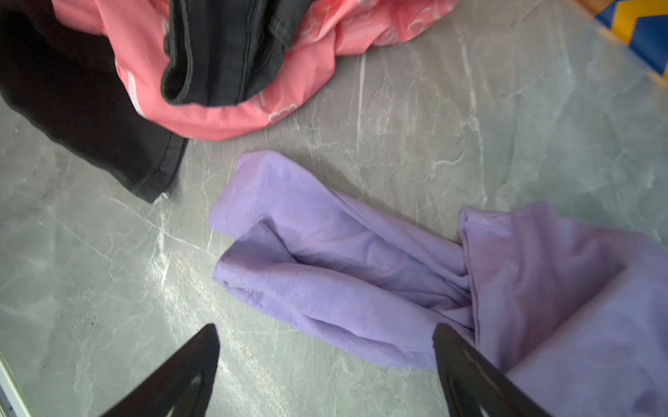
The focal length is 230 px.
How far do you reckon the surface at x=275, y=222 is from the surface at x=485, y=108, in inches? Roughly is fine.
Roughly 10 inches.

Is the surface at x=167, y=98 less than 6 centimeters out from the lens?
no

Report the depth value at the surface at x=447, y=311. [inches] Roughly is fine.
The surface at x=447, y=311 sits about 8 inches away.

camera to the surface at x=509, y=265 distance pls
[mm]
It's 216 millimeters away.

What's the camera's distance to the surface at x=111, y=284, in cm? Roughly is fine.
Depth: 23 centimeters.

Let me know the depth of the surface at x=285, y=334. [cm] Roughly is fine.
Maybe 22 centimeters.

